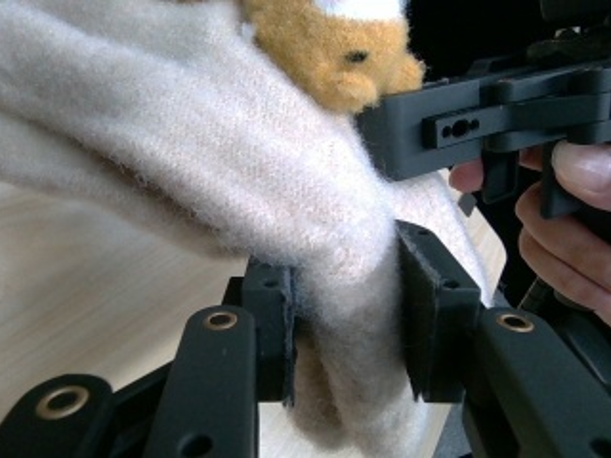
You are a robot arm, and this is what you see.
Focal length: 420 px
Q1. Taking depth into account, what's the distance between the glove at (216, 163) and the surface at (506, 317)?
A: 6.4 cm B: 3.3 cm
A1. A

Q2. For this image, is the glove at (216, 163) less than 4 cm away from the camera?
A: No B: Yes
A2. A

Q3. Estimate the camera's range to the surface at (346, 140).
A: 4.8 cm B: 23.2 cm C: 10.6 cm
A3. C

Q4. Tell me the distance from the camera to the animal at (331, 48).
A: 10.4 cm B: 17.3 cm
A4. A

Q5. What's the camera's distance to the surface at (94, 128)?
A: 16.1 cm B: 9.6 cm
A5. B

